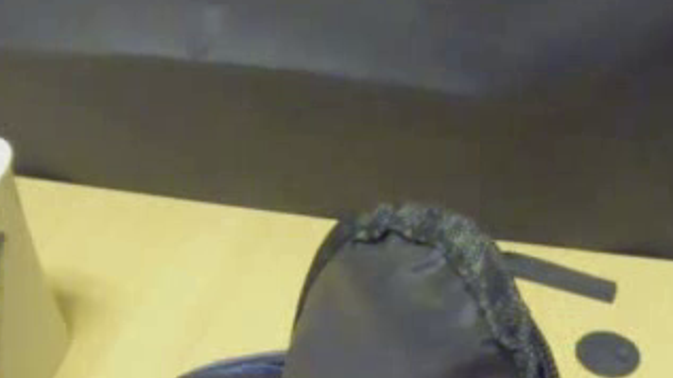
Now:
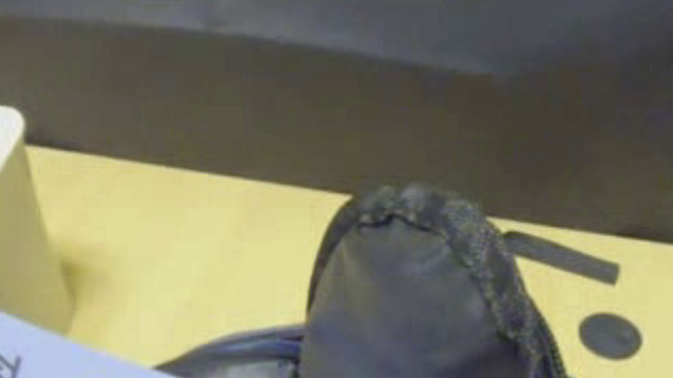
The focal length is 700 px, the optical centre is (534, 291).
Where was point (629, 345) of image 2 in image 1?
[627, 362]
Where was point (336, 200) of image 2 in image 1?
[329, 224]
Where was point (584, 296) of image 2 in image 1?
[581, 314]
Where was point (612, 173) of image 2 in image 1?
[606, 188]
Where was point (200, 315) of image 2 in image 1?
[194, 341]
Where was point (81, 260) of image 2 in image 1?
[76, 289]
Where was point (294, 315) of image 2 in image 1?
[282, 337]
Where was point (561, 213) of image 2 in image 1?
[555, 232]
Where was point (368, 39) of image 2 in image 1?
[352, 61]
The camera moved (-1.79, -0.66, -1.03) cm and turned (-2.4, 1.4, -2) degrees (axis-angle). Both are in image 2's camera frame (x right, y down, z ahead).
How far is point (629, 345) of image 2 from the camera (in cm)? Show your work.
Match in image 1: (627, 362)
Lens distortion: too large to triangulate
Depth by eye ≈ 60.2 cm
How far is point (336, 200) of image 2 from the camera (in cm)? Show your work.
Match in image 1: (329, 224)
Lens distortion: too large to triangulate
Depth by eye ≈ 69.8 cm
